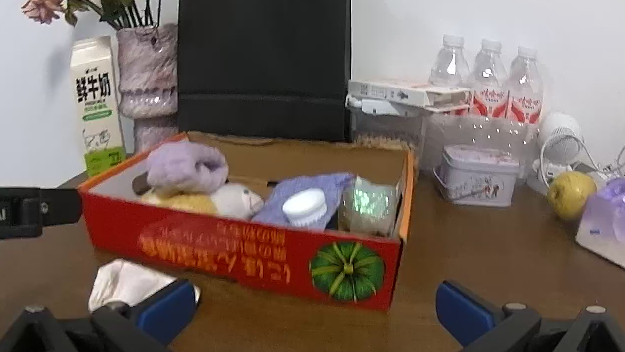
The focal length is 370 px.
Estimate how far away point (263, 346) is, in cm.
25.4
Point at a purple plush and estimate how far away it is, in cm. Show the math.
Location: (181, 167)
Opposite edges: (186, 193), (187, 140)
Size in the image = √((187 - 186)² + (193 - 140)²) = 53 px
Physical size ≈ 5.1 cm
Distance from the camera = focal length × physical size / size in the image = 370 × 5.1 / 53 = 35.6 cm
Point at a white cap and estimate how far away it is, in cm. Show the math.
Location: (305, 208)
Opposite edges: (287, 217), (325, 198)
Size in the image = √((325 - 287)² + (217 - 198)²) = 42 px
Physical size ≈ 3.8 cm
Distance from the camera = focal length × physical size / size in the image = 370 × 3.8 / 42 = 33.5 cm
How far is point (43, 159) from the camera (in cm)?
76.8
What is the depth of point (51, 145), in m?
0.746
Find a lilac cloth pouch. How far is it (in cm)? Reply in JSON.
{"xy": [341, 180], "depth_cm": 38.2}
